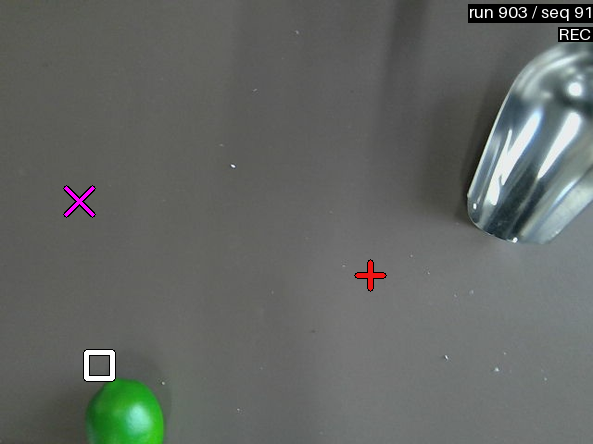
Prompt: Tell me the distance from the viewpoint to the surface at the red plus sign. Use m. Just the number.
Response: 0.341

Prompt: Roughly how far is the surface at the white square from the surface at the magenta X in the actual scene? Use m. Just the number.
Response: 0.138

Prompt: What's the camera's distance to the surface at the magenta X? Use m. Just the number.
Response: 0.355

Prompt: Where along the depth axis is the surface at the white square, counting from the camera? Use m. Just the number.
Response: 0.354

